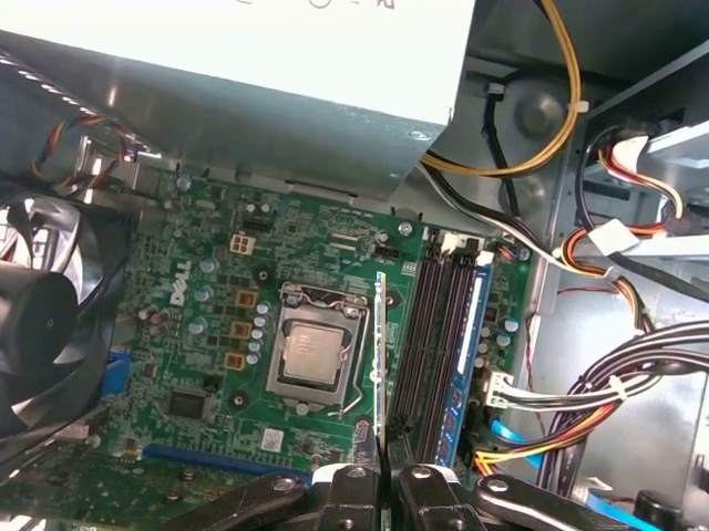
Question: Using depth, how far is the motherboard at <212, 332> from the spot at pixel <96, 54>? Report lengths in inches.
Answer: 6.7 inches

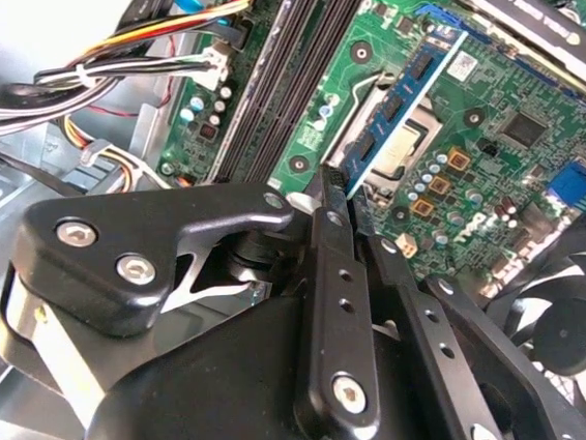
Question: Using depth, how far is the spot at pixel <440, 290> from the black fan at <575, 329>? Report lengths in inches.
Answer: 4.4 inches

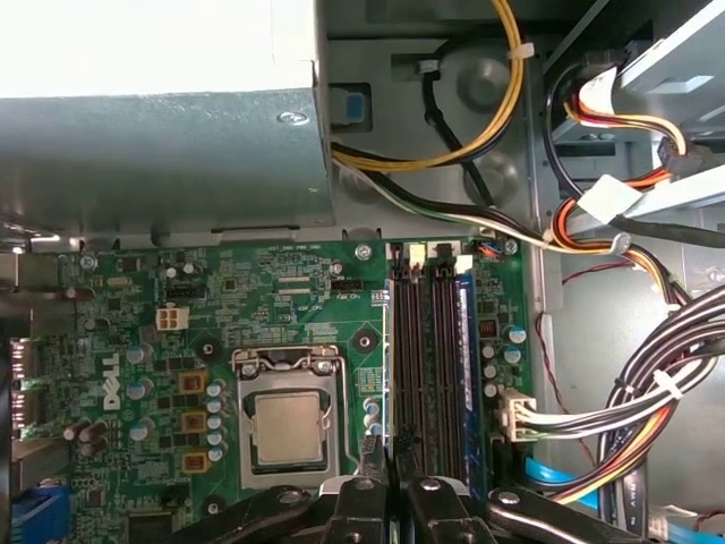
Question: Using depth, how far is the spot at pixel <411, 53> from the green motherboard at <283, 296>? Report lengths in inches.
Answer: 5.7 inches

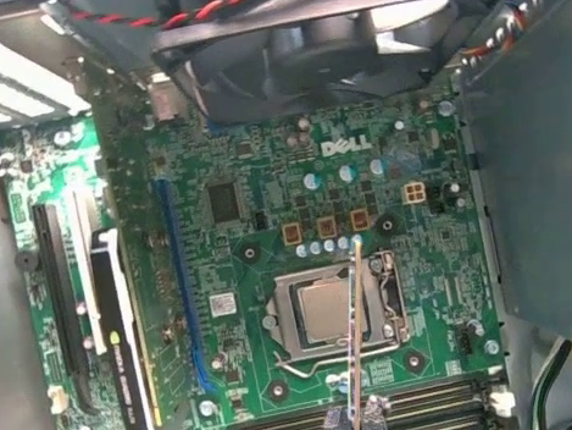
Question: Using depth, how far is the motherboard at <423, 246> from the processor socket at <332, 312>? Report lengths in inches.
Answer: 2.4 inches

